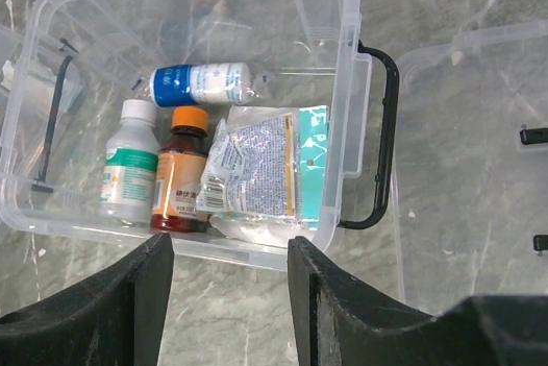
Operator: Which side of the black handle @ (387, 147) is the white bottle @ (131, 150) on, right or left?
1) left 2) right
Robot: 1
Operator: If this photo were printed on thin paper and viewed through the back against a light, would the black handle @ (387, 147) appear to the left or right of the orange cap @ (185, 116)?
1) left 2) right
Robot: 1
